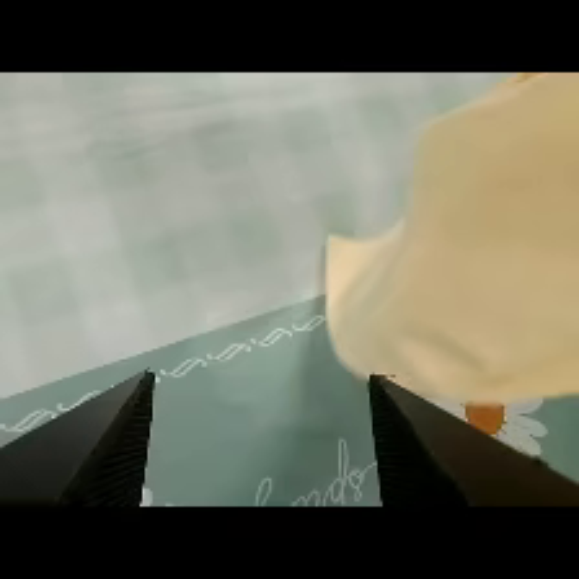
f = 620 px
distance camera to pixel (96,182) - 436 mm
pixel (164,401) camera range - 417 mm
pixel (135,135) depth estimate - 452 mm
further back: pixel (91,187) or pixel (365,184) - pixel (365,184)
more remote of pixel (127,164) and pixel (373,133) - pixel (373,133)
